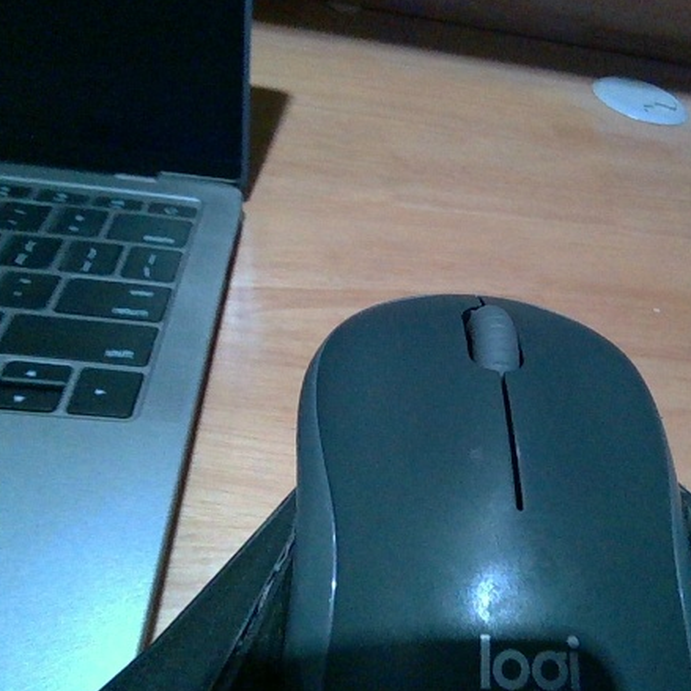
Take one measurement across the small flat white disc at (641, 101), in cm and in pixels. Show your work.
Real size ≈ 7.0 cm
Endpoints: (592, 85), (686, 116)
Apparent size = √((686 − 592)² + (116 − 85)²) = 99 px
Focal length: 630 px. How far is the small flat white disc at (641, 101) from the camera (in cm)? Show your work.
Distance from the camera = focal length × real size / apparent size = 630 × 7.0 / 99 = 44.5 cm
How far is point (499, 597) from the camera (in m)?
0.07
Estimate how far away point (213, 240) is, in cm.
23.3
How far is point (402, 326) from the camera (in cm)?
9.9
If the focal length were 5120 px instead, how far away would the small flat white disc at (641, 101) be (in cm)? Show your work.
Distance from the camera = focal length × real size / apparent size = 5120 × 7.0 / 99 = 362.0 cm
